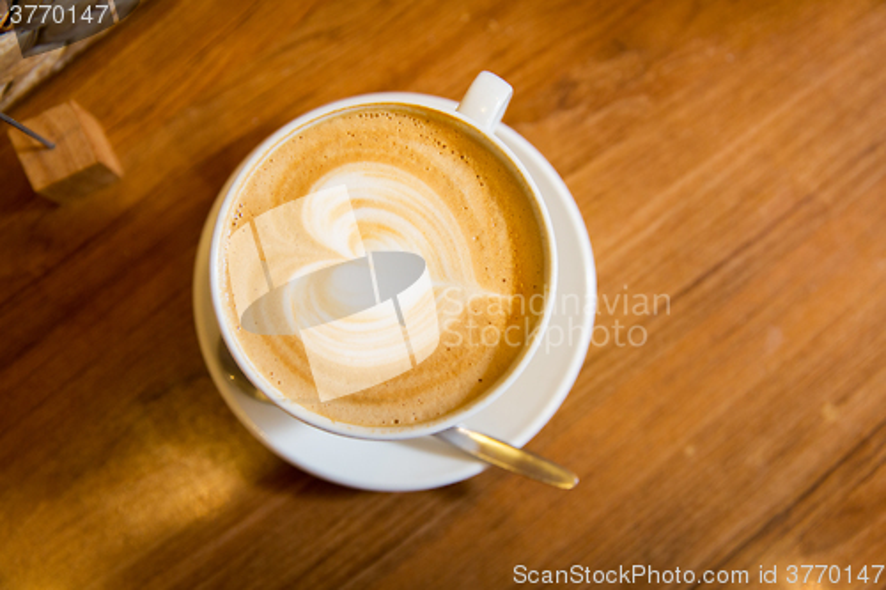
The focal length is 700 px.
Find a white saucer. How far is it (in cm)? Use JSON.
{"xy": [491, 420], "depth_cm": 27.3}
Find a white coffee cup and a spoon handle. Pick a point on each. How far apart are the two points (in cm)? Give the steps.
White coffee cup: at (482, 121), depth ≈ 24.3 cm
Spoon handle: at (509, 458), depth ≈ 26.5 cm
Offset in the image plane ≈ 12.2 cm
Depth offset = 26.5 − 24.3 = 2.2 cm
Distance = √(offset in the image plane² + depth offset²) = √(12.2² + 2.2²) = 12.4 cm
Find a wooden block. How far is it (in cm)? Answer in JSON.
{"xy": [68, 155], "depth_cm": 27.3}
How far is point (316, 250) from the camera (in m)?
0.240
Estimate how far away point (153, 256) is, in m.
0.291
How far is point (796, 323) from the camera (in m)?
0.312
